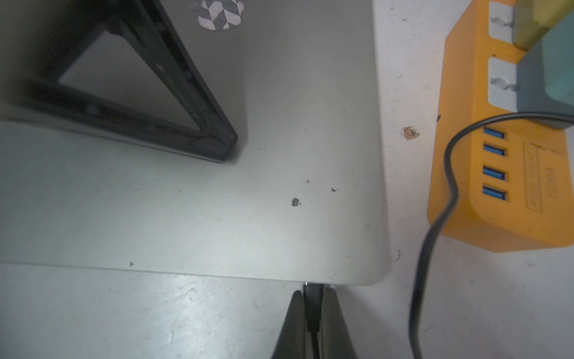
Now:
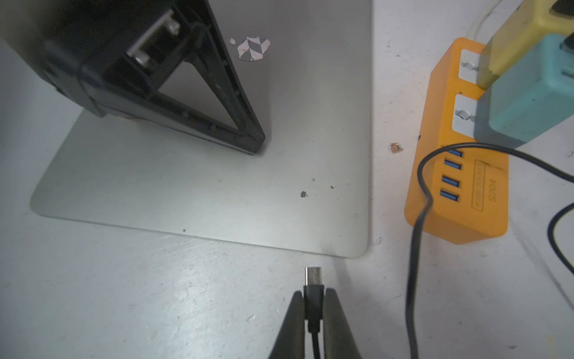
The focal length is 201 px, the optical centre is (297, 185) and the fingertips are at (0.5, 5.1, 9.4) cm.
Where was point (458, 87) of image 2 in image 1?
[489, 48]
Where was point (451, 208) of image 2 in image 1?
[499, 209]
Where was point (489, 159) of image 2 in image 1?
[541, 140]
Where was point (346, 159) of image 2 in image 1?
[349, 151]
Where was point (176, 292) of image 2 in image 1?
[126, 349]
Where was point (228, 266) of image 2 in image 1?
[199, 305]
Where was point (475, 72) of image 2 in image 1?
[510, 29]
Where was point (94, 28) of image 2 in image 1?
out of view
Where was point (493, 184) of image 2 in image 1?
[550, 173]
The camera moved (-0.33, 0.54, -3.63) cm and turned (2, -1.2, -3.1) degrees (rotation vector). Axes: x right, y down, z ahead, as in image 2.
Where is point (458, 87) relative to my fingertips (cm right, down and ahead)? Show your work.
In image 1: (489, 48)
Lens distortion: small
Corrected for the turn = (489, 48) rotated by (-2, 1.2, 3.1) degrees = (500, 66)
Shift in x = 500 - 458 = 42 px
Pixels from centre = 500 - 297 = 203 px
Depth = (focal length * move right - pixels from centre * move ahead) / shift = (201 * (-0.33) - 203 * (-3.63)) / 42 = (-66.33 - (-736.89)) / 42 = 670.56 / 42 = 16.0 cm
Right of the camera ≈ 12.7 cm
Down from the camera ≈ -7.3 cm
From the fingertips = (right, down, depth) - fingertips = (12.7, -7.3, 16.0) - (0.5, 5.1, 9.4) = (12.2, -12.4, 6.6) cm
Between the fingers? no
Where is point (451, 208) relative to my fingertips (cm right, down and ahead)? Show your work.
In image 1: (499, 209)
Lens distortion: small
Corrected for the turn = (499, 209) rotated by (-2, 1.2, 3.1) degrees = (507, 228)
Shift in x = 507 - 451 = 56 px
Pixels from centre = 507 - 297 = 210 px
Depth = (focal length * move right - pixels from centre * move ahead) / shift = (201 * (-0.33) - 210 * (-3.63)) / 56 = (-66.33 - (-762.3)) / 56 = 695.97 / 56 = 12.4 cm
Right of the camera ≈ 9.4 cm
Down from the camera ≈ 1.3 cm
From the fingertips = (right, down, depth) - fingertips = (9.4, 1.3, 12.4) - (0.5, 5.1, 9.4) = (8.9, -3.8, 3.0) cm
Between the fingers? no
